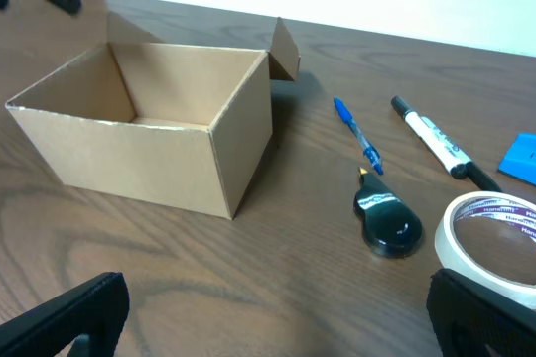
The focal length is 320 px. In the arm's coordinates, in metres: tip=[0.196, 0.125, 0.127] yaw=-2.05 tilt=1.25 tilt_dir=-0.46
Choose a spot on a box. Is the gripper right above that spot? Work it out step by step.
Box: at (150, 132)
Where the gripper would land: below the image
Gap right in the image ≈ -0.096 m
Gap up in the image ≈ 0.153 m
Image right, in the arm's axes = (cos(yaw), sin(yaw)) = (cos(-2.05), sin(-2.05)) = (-0.461, -0.887)
Image up, in the arm's axes = (-sin(yaw), cos(yaw)) = (0.887, -0.461)
Move = gap right × image right + gap up × image up = -0.096 × (-0.461, -0.887) + 0.153 × (0.887, -0.461) = (0.180, 0.015) m
Goal = tip + move = (0.196, 0.125) + (0.180, 0.015) = (0.376, 0.140) m
Length of the move = √(0.180² + 0.015²) = 0.181 m
Lined up (within 0.02 m)? 0.181 ≥ 0.02, so no
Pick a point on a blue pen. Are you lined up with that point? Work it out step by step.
Blue pen: at (370, 153)
Where the gripper would land: below the image
Gap right in the image ≈ 0.090 m
Gap up in the image ≈ 0.216 m
Image right, in the arm's axes = (cos(yaw), sin(yaw)) = (cos(-2.05), sin(-2.05)) = (-0.461, -0.887)
Image up, in the arm's axes = (-sin(yaw), cos(yaw)) = (0.887, -0.461)
Move = gap right × image right + gap up × image up = 0.090 × (-0.461, -0.887) + 0.216 × (0.887, -0.461) = (0.150, -0.179) m
Goal = tip + move = (0.196, 0.125) + (0.150, -0.179) = (0.346, -0.054) m
Length of the move = √(0.150² + (-0.179)²) = 0.234 m
Lined up (within 0.02 m)? 0.234 ≥ 0.02, so no
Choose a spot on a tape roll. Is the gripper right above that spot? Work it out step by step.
Tape roll: at (496, 206)
Where the gripper would land: below the image
Gap right in the image ≈ 0.176 m
Gap up in the image ≈ 0.134 m
Image right, in the arm's axes = (cos(yaw), sin(yaw)) = (cos(-2.05), sin(-2.05)) = (-0.461, -0.887)
Image up, in the arm's axes = (-sin(yaw), cos(yaw)) = (0.887, -0.461)
Move = gap right × image right + gap up × image up = 0.176 × (-0.461, -0.887) + 0.134 × (0.887, -0.461) = (0.038, -0.218) m
Goal = tip + move = (0.196, 0.125) + (0.038, -0.218) = (0.234, -0.093) m
Length of the move = √(0.038² + (-0.218)²) = 0.221 m
Lined up (within 0.02 m)? 0.221 ≥ 0.02, so no
